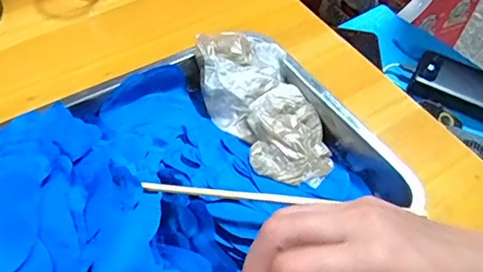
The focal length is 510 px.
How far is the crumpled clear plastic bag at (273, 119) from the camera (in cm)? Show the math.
Edges: (228, 31), (312, 187)
Physical size ≈ 16.5 cm
Size in the image = √((312 - 228)² + (187 - 31)²) = 177 px
Depth = focal length × physical size / size in the image = 510 × 16.5 / 177 = 47.5 cm
